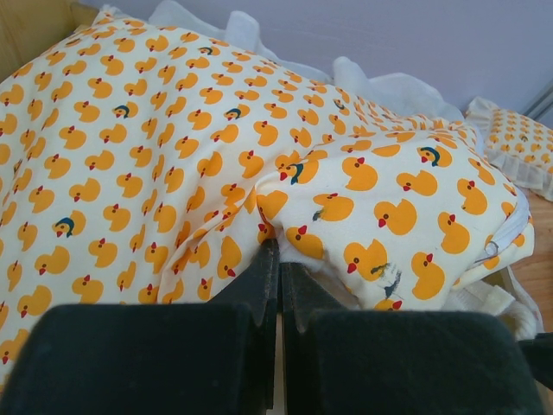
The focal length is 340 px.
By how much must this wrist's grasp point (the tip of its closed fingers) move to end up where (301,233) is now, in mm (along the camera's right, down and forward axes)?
(8, -11, -34)

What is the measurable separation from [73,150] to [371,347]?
0.740 ft

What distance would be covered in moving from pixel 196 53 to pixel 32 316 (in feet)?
0.65

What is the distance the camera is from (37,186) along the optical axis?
196mm

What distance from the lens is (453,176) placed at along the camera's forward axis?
13.5 centimetres

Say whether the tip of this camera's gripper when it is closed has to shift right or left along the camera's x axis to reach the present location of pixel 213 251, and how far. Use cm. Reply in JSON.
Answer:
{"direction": "left", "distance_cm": 2.8}

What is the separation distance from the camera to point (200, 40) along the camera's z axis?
0.26m

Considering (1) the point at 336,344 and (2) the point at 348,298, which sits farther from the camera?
(2) the point at 348,298

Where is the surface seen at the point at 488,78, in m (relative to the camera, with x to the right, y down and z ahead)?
(0.397, -0.254, 0.639)

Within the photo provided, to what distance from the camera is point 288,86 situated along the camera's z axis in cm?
25.6

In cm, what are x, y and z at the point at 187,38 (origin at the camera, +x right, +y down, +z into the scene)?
(-7.3, -13.4, 26.2)

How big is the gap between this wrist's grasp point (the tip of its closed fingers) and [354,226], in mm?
43

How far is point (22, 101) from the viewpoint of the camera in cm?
23.2

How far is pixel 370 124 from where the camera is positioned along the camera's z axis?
285mm

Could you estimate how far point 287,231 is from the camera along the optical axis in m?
0.12

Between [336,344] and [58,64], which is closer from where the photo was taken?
[336,344]

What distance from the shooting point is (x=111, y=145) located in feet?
0.69

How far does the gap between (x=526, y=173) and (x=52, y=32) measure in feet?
2.28

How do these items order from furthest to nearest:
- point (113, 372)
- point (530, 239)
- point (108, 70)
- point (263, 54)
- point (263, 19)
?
point (263, 19), point (263, 54), point (108, 70), point (530, 239), point (113, 372)

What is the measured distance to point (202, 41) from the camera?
261 millimetres

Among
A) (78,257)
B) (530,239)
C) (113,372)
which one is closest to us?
(113,372)

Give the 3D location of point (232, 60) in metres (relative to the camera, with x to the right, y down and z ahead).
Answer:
(-0.037, -0.114, 0.255)

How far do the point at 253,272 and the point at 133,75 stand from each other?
199mm

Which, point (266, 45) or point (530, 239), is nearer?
point (530, 239)

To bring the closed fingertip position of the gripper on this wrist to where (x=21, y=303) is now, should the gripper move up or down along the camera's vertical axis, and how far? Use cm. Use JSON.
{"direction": "down", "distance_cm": 2.9}

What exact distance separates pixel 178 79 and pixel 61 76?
0.08 meters

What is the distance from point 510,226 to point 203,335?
0.15 metres
